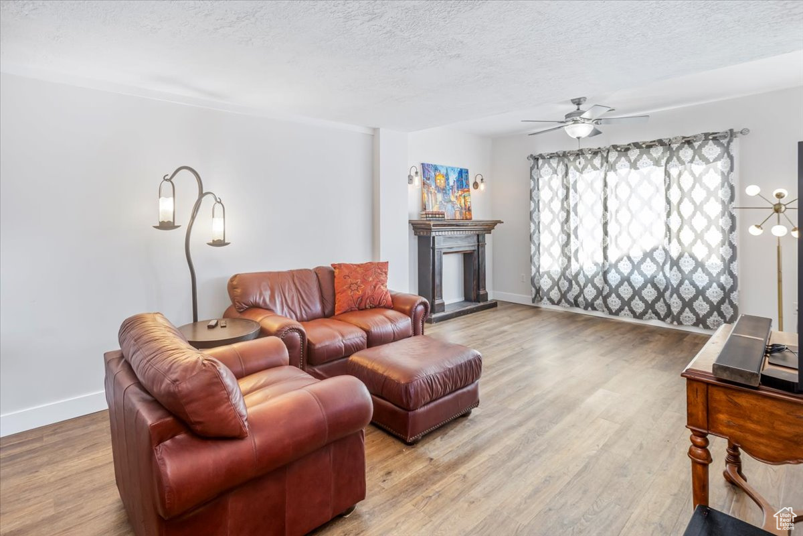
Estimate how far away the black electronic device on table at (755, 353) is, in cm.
139.4
